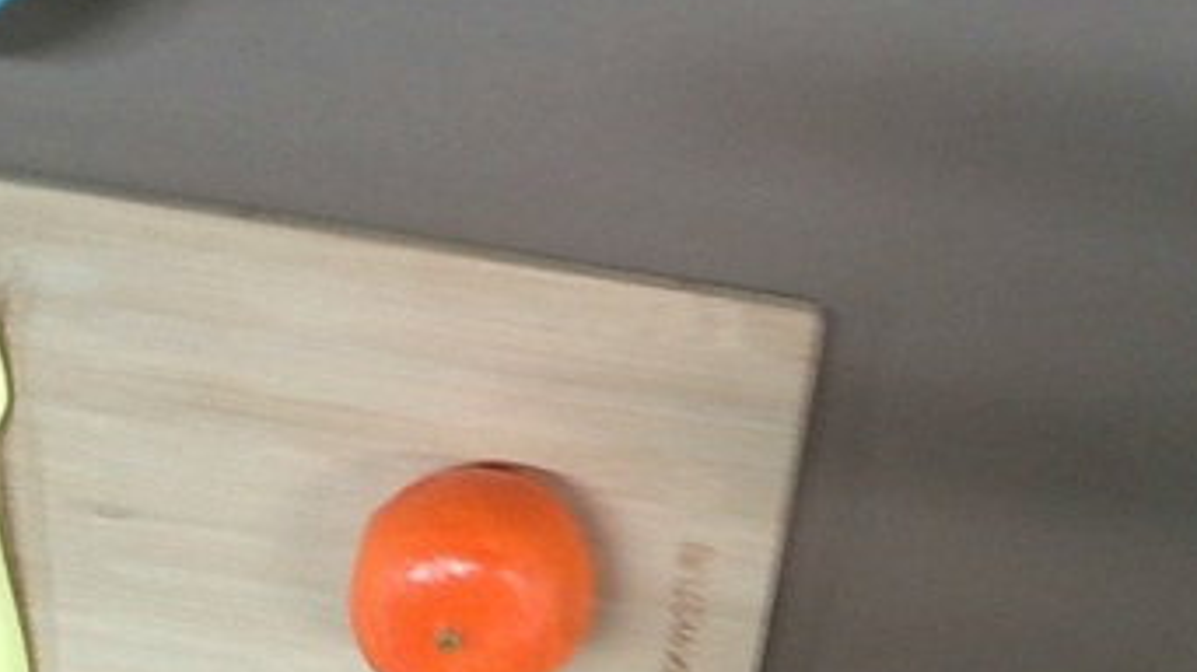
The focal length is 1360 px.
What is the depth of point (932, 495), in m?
0.457
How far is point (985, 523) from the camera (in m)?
0.459
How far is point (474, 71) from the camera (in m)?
0.423
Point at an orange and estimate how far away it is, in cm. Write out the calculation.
Pixel: (470, 579)
Edge pixels: (351, 589), (593, 589)
Span in pixels = 593 − 351 = 242 px
Physical span ≈ 7.3 cm
Distance from the camera = focal length × physical span / span in pixels = 1360 × 7.3 / 242 = 41.0 cm
